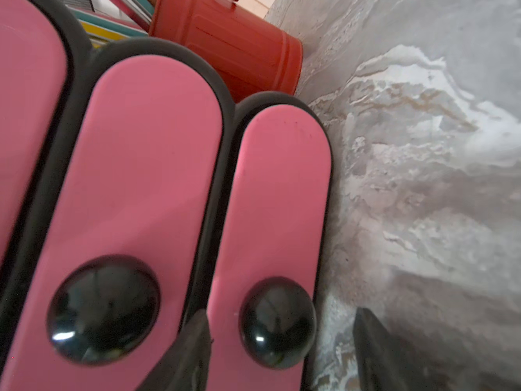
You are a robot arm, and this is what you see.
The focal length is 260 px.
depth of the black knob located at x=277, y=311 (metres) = 0.104
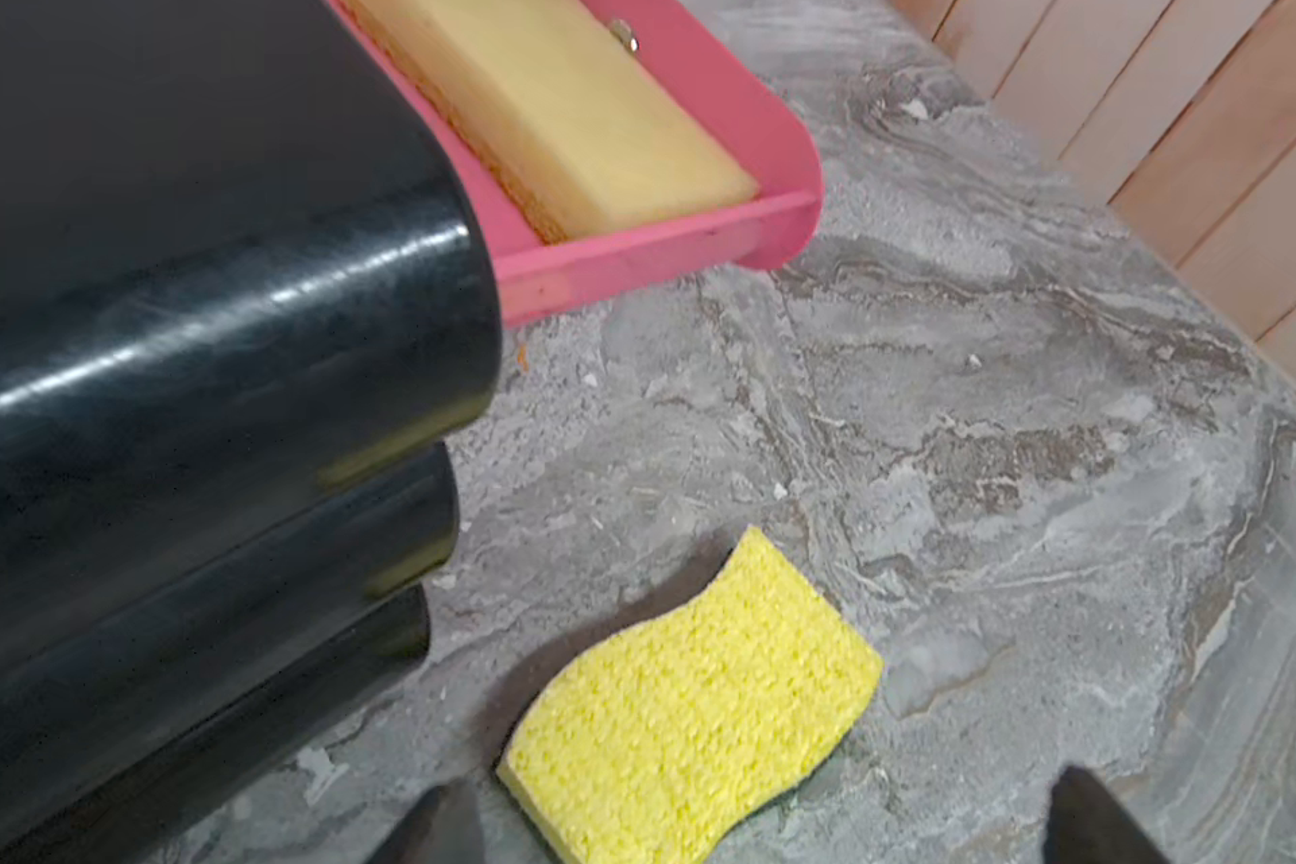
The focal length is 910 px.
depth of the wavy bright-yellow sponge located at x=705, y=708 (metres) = 0.271
